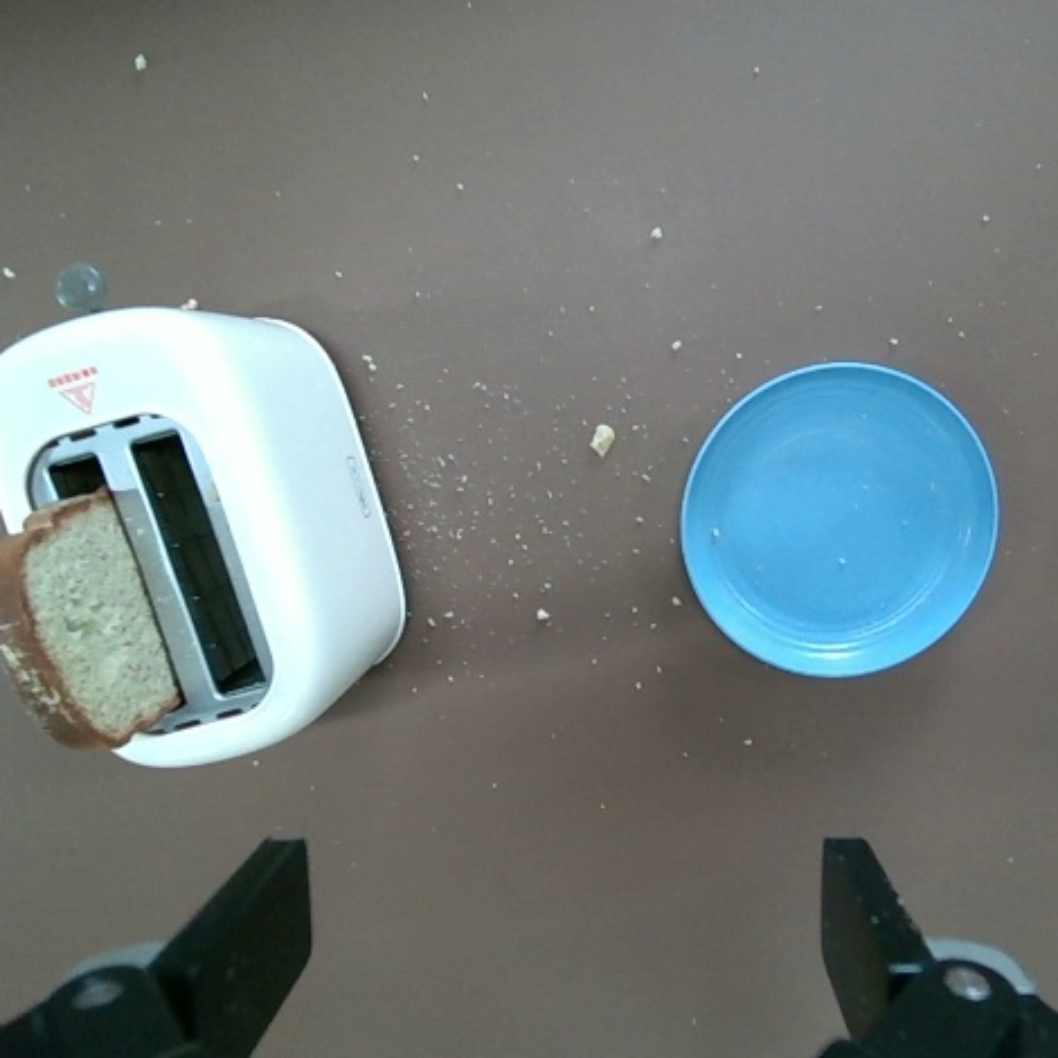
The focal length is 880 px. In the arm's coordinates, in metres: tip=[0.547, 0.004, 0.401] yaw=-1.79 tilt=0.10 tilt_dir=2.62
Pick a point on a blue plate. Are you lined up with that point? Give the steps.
Blue plate: pixel (838, 505)
Going straight down, the gripper lands at: (626, 509)
Gap right in the picture ≈ 0.136 m
Gap up in the picture ≈ 0.001 m
Picture right, in the arm's axes = (cos(yaw), sin(yaw)) = (cos(-1.79), sin(-1.79)) = (-0.217, -0.976)
Picture up, in the arm's axes = (-sin(yaw), cos(yaw)) = (0.976, -0.217)
Move = gap right * picture right + gap up * picture up = 0.136 * (-0.217, -0.976) + 0.001 * (0.976, -0.217) = (-0.029, -0.133) m
Target = tip + move = (0.547, 0.004) + (-0.029, -0.133) = (0.518, -0.129) m
Distance to move = sqrt((-0.029)^2 + (-0.133)^2) = 0.136 m
Lined up (within 0.02 m)? 0.136 >= 0.02, so no
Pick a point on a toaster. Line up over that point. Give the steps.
Toaster: pixel (214, 422)
Going straight down, the gripper lands at: (626, 509)
Gap right in the picture ≈ -0.185 m
Gap up in the picture ≈ 0.071 m
Picture right, in the arm's axes = (cos(yaw), sin(yaw)) = (cos(-1.79), sin(-1.79)) = (-0.217, -0.976)
Picture up, in the arm's axes = (-sin(yaw), cos(yaw)) = (0.976, -0.217)
Move = gap right * picture right + gap up * picture up = -0.185 * (-0.217, -0.976) + 0.071 * (0.976, -0.217) = (0.109, 0.165) m
Target = tip + move = (0.547, 0.004) + (0.109, 0.165) = (0.656, 0.169) m
Distance to move = sqrt(0.109^2 + 0.165^2) = 0.198 m
Lined up before the move (within 0.02 m)? 0.198 >= 0.02, so no
